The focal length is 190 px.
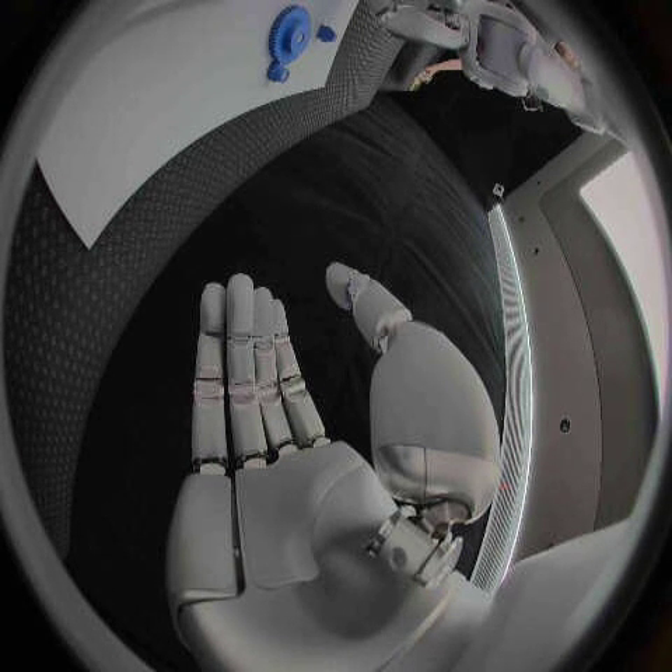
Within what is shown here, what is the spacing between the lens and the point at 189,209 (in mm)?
173

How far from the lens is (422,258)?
101.7cm

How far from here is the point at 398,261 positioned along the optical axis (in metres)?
0.909

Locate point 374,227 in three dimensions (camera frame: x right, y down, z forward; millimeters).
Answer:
(215, -429, 864)

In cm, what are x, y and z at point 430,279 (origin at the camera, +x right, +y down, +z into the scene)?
(59.5, -27.1, 102.1)

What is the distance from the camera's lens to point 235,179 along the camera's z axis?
0.225 metres

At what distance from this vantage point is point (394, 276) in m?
0.874

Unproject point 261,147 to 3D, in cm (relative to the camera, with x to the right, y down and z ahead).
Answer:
(-10.8, -23.3, 22.5)

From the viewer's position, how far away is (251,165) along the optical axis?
23.5cm

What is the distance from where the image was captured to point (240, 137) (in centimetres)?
17.4

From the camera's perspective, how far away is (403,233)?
0.973m

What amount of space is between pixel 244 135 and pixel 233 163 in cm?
3.4

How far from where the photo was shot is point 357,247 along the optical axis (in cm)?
79.2
